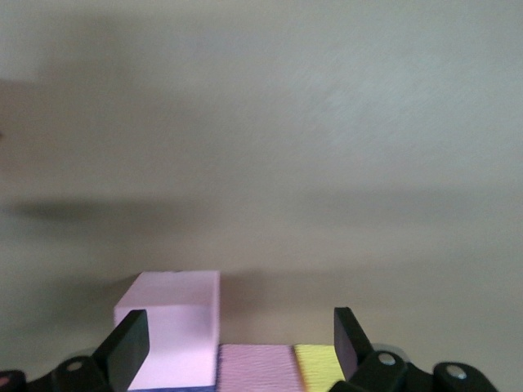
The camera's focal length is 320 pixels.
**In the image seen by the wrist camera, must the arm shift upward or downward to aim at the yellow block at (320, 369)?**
down

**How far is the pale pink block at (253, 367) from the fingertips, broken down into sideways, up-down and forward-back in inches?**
0.2 inches right, 3.2 inches down, 2.7 inches forward

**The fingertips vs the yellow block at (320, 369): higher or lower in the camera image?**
higher

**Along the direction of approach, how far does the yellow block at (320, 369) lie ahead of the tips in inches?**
3.1 inches

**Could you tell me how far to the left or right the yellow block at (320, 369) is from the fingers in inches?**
2.3 inches right

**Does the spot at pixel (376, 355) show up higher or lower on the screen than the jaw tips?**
lower

